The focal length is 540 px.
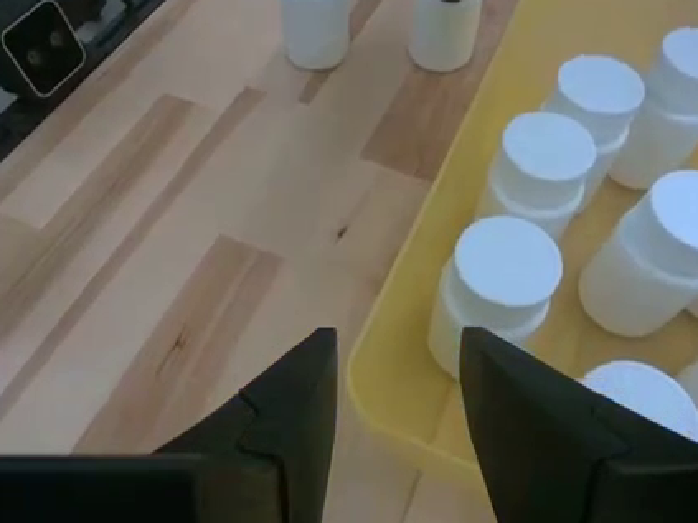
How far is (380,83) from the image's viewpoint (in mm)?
326

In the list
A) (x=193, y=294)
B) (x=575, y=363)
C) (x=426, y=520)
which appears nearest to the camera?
(x=426, y=520)

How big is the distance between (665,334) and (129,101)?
31.4cm

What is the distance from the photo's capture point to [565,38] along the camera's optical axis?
0.943ft

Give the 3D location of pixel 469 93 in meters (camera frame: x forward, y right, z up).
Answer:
(0.320, 0.072, 0.101)

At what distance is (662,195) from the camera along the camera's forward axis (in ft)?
0.62

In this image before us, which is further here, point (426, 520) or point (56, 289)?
point (56, 289)

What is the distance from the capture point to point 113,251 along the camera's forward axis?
0.879 ft

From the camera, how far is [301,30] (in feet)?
1.02

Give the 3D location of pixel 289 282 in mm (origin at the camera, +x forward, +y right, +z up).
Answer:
(257, -28, -10)

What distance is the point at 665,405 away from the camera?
0.15m

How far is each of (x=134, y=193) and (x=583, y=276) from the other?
229mm

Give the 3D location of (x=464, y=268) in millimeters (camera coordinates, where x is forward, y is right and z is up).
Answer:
(176, 38, -2)

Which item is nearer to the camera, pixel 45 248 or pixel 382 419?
pixel 382 419

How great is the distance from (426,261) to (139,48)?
0.26 meters

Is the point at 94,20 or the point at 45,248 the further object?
the point at 94,20

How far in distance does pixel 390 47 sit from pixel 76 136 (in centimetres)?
19.8

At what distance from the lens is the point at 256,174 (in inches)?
11.46

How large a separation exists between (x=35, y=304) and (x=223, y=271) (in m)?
0.09

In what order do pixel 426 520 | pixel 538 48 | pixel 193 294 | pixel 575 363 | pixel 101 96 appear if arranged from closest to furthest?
1. pixel 426 520
2. pixel 575 363
3. pixel 193 294
4. pixel 538 48
5. pixel 101 96

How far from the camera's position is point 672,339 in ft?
0.78

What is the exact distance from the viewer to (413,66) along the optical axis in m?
0.33

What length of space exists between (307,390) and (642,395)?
0.12 meters
